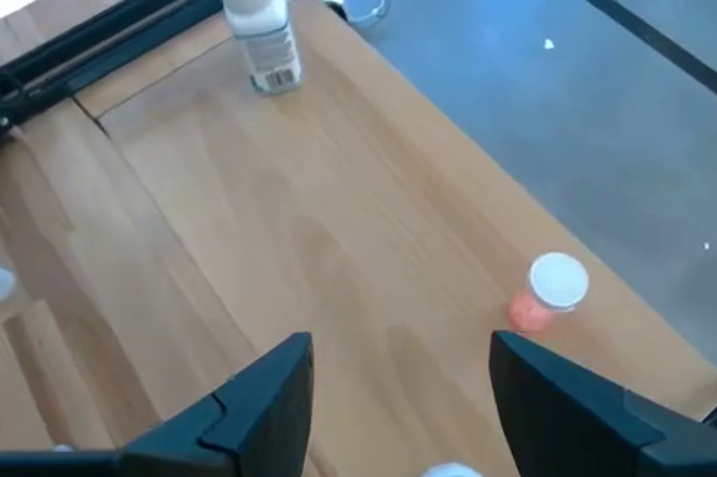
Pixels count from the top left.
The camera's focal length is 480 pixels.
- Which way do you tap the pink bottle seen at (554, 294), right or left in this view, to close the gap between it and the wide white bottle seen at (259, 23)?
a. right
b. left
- b.
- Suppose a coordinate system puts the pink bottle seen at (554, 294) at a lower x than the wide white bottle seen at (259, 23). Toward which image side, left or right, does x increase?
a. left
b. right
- a.
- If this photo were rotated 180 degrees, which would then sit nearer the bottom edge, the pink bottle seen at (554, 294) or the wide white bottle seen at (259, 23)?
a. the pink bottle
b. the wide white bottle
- b.
